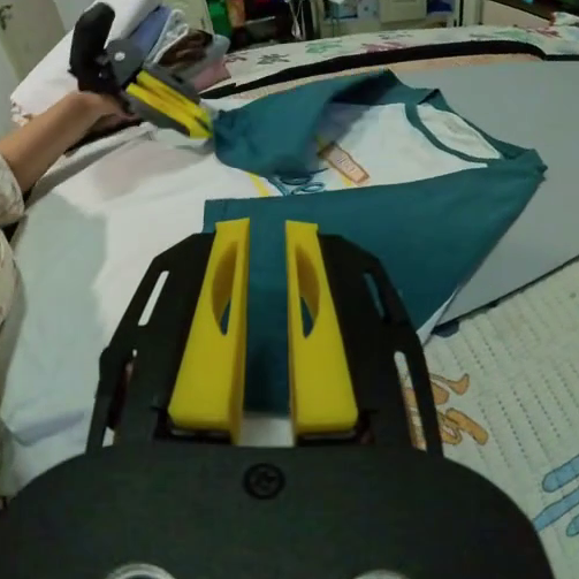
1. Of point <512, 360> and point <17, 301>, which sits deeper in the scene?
Point <17, 301>.
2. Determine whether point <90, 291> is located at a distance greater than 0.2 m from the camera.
Yes.
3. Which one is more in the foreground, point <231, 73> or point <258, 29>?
Point <231, 73>.
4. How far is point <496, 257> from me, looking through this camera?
0.434 m.
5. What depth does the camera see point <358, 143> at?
0.640 m.
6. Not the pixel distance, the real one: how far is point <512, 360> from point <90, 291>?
0.654 m.
